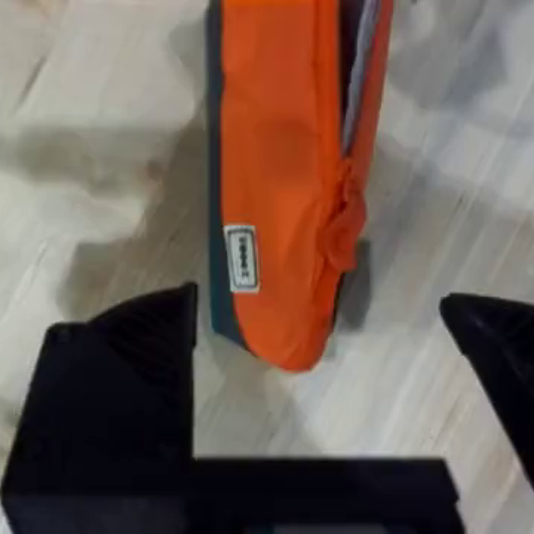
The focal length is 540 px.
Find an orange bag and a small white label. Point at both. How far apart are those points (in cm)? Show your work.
Orange bag: pixel (294, 110), depth: about 25.5 cm
Small white label: pixel (238, 232), depth: about 29.5 cm
Offset in the image plane: about 5.9 cm
Depth offset = 29.5 - 25.5 = 4.0 cm
Total distance = sqrt(offset in the image plane^2 + depth offset^2) = sqrt(5.9^2 + 4.0^2) = 7.1 cm
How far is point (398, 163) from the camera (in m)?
0.355
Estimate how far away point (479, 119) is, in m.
0.362
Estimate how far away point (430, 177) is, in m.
0.359
